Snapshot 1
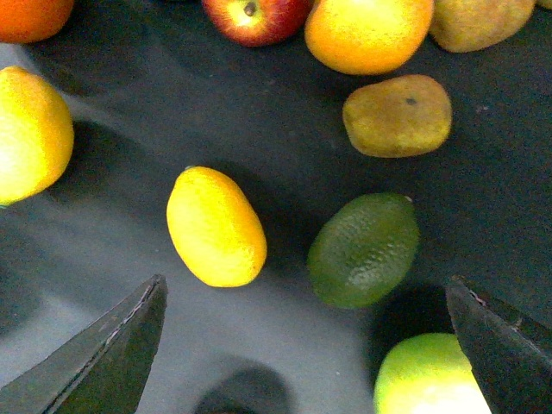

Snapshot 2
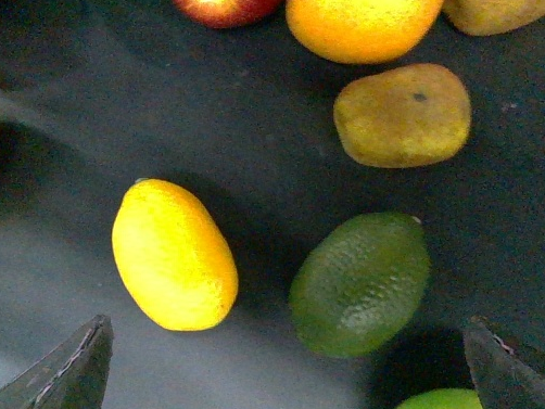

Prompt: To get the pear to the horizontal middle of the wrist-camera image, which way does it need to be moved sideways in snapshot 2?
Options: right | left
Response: left

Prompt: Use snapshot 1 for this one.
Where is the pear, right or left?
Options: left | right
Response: right

